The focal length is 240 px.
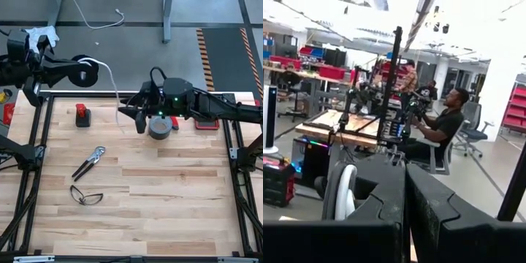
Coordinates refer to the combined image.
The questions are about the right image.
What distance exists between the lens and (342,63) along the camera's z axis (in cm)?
528.5

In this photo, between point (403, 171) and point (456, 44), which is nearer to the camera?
point (403, 171)

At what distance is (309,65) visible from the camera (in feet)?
16.867

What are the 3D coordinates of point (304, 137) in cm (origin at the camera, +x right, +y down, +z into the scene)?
(-99.9, 6.9, 256.4)

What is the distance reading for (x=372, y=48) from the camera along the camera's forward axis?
5.249 meters

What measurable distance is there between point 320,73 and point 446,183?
3354 mm

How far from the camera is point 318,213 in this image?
7.340 ft

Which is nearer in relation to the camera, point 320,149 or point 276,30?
point 320,149

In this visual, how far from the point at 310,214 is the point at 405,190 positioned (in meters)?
2.391

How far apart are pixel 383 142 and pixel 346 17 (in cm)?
385.5

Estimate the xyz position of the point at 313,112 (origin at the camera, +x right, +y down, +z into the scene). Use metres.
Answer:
(-1.711, -0.406, 4.879)

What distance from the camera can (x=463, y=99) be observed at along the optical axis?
2.696m

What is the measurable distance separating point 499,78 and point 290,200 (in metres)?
4.575

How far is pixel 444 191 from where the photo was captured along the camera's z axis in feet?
0.249

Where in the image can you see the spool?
(339, 193)

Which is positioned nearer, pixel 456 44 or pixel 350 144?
pixel 350 144

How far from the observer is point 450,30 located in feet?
16.449

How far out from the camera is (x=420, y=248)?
0.081 metres
